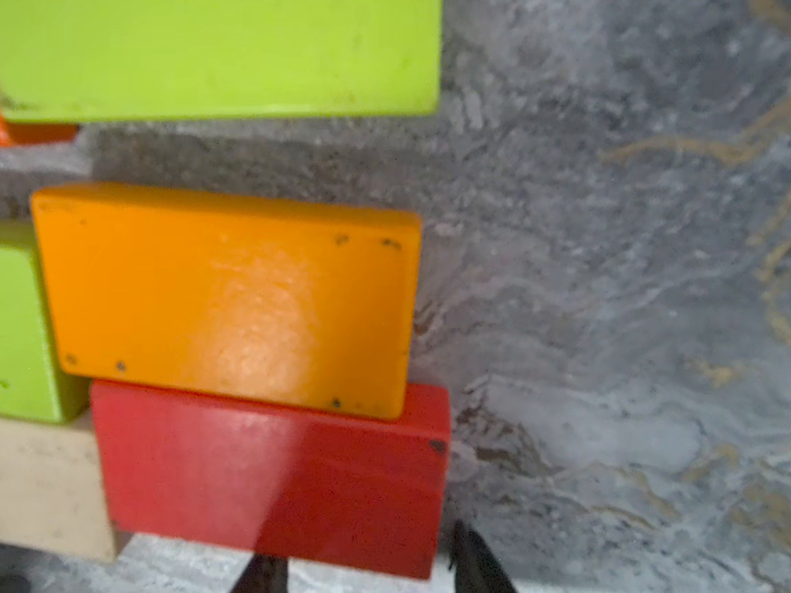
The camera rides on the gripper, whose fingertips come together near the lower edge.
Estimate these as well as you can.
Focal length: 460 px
Q: Next target the orange block at (210, 293): what gripper-frame move gets the fingertips there?
A: 2.5 centimetres left, 5.8 centimetres up, 0.2 centimetres back
Q: Needed: the hand-frame displacement taking the fingertips to the red block at (255, 476).
A: 2.0 centimetres left, 2.9 centimetres up, 0.7 centimetres back
